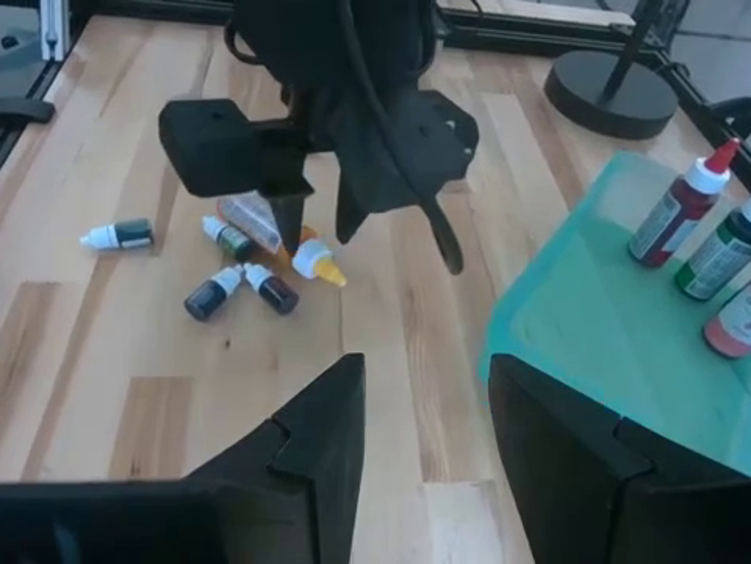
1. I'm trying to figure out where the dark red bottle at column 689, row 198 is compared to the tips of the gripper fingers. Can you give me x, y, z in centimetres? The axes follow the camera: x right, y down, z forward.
(22.7, -8.5, 27.9)
